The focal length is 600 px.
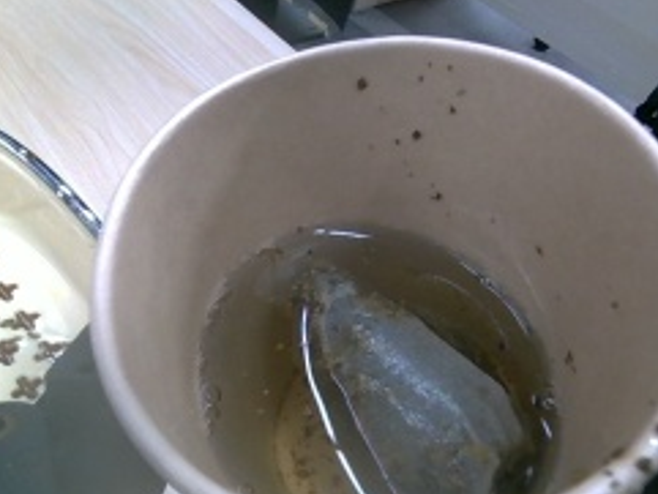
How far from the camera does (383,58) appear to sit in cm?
9.2

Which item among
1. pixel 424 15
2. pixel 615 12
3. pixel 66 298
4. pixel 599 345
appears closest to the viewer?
pixel 599 345

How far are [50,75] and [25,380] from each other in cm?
31.1

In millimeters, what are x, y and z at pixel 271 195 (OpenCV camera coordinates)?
(-10, -9, 100)

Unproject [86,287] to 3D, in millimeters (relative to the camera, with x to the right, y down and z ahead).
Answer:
(-70, 12, 170)

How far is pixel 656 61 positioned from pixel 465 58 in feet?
4.721

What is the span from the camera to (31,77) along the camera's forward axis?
397 millimetres

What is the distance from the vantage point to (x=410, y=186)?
104 mm

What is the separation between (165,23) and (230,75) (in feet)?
0.265

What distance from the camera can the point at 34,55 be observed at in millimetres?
413

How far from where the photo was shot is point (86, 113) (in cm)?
38.3

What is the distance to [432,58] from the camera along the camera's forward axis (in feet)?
0.300

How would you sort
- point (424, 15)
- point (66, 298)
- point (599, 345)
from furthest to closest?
point (424, 15)
point (66, 298)
point (599, 345)

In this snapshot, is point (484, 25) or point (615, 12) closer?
point (615, 12)

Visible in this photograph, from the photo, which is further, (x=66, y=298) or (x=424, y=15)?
(x=424, y=15)

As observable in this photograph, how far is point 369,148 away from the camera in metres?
0.100

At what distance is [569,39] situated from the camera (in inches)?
56.66

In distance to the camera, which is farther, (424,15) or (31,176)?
(424,15)

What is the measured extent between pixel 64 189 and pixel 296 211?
0.094m

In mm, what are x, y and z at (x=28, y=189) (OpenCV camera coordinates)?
(-88, -17, 172)

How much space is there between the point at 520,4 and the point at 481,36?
1.360 ft

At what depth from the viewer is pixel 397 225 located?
0.360ft
